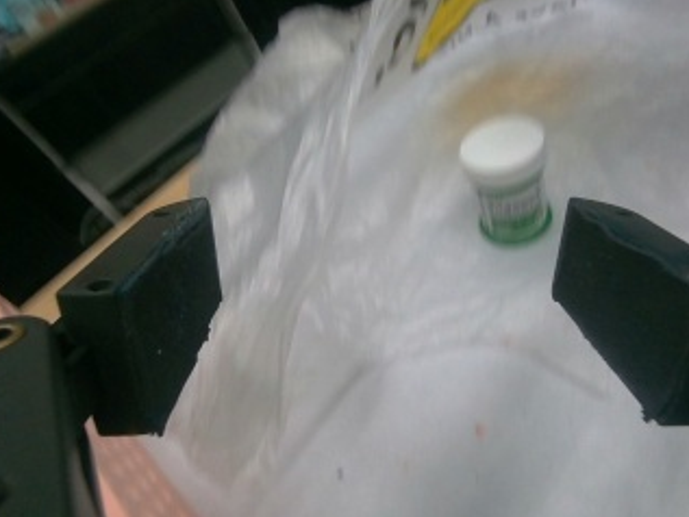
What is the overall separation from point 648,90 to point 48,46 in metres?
1.044

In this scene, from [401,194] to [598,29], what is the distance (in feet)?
0.684

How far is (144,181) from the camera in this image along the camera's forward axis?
5.485 ft

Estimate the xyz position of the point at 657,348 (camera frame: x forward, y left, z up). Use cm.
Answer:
(7.7, -5.3, -1.5)

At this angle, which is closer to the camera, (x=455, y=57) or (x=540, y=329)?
(x=540, y=329)

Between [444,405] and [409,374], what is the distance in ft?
0.076

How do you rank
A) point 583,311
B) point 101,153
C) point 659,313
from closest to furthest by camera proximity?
point 659,313 → point 583,311 → point 101,153

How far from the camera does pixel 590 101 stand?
29.8 centimetres

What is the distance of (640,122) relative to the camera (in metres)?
0.269

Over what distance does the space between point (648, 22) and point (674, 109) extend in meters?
0.109

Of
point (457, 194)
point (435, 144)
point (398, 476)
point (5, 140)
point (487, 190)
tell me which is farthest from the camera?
point (5, 140)

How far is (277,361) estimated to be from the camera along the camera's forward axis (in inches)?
10.26

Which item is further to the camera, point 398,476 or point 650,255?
point 398,476

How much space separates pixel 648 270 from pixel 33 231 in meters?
1.774

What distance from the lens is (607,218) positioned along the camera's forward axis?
9.3cm

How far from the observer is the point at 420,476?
0.191 metres

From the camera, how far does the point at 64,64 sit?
53.78 inches

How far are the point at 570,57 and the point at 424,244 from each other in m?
0.195

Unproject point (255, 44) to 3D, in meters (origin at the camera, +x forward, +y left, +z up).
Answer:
(1.660, 0.310, 0.749)

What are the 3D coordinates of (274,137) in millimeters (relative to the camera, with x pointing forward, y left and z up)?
(356, 52, 90)

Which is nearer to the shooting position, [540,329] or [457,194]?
[540,329]

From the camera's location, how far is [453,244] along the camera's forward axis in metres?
0.264

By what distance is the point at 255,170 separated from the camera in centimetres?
34.1
